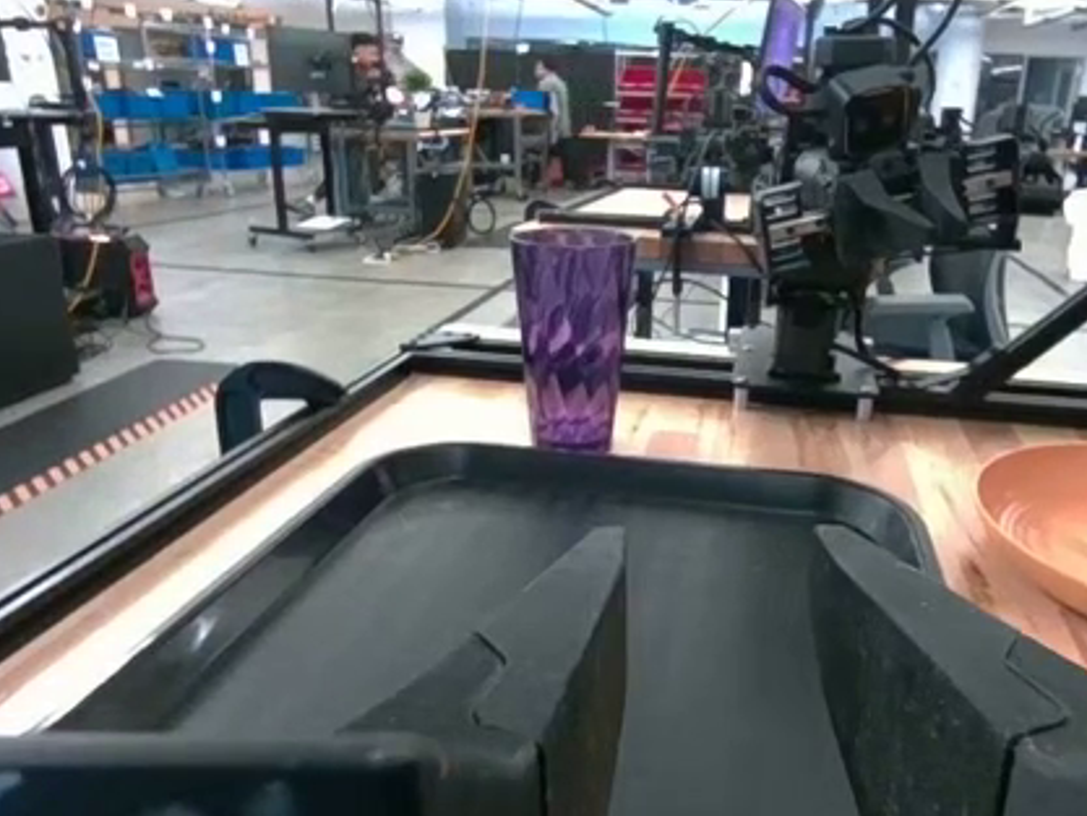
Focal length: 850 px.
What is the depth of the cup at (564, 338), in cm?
59.2
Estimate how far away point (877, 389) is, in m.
0.733
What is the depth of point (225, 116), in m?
5.302
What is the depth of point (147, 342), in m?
3.780
